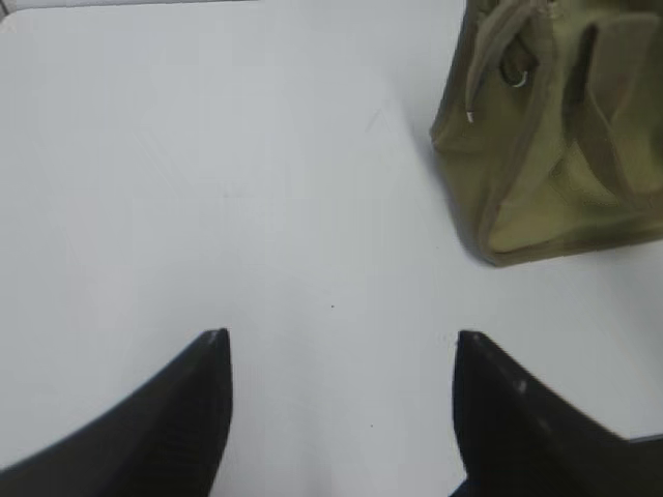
By how much, and which way, is the bag at (546, 132) off to the side of the gripper? Report lengths in cm. Answer: right: 13.5 cm
In the direction the gripper is pointing, how far off is the bag at (546, 132)? Report lengths in cm. Answer: 23.6 cm
What's the image-vertical offset of the bag at (546, 132) from the gripper's line in the wrist camera? Report lengths in cm. Answer: up: 1.8 cm
